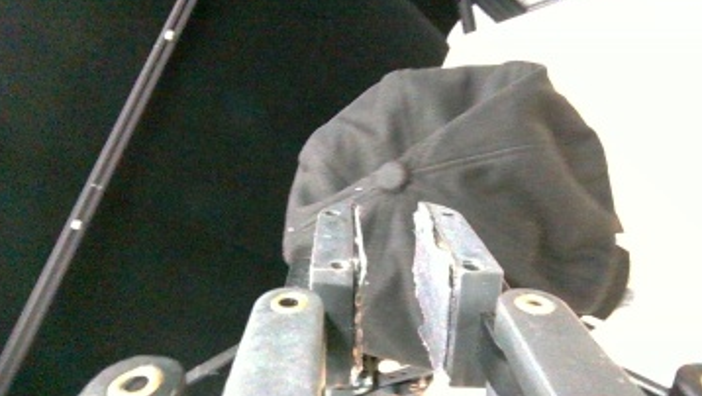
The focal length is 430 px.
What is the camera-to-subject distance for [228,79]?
1204mm

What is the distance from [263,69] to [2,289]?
34.40 inches

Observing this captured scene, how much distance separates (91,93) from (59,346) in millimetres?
665

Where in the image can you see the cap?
(483, 191)

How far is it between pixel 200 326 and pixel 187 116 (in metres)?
0.61

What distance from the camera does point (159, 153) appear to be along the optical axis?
114.8 centimetres

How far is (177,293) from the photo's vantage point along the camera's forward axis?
1.21 meters

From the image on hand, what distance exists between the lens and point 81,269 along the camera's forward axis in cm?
109.8

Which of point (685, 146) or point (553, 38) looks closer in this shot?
point (685, 146)

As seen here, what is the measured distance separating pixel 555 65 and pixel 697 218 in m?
0.26

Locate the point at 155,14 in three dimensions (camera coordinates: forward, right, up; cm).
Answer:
(109.9, -50.1, 47.1)

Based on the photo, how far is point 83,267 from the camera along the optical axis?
1100mm

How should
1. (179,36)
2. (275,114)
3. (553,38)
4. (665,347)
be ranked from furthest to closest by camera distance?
(275,114) > (179,36) > (553,38) > (665,347)

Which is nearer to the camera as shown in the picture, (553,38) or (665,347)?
(665,347)

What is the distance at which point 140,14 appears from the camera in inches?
42.64

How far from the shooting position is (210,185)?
1.21 meters

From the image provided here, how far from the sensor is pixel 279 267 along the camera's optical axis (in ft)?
4.36

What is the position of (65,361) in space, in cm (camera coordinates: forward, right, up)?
(111.2, -76.1, -43.7)
